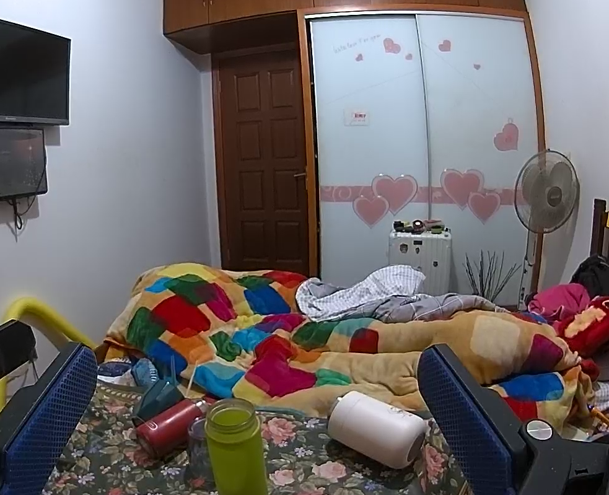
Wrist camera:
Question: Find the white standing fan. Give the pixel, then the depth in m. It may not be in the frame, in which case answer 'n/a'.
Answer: [546, 194], 1.66 metres

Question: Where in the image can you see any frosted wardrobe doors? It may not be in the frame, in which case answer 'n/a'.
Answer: [420, 129]

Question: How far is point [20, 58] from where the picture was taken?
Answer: 1.12 metres.

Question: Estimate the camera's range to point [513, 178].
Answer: 2.16 metres.

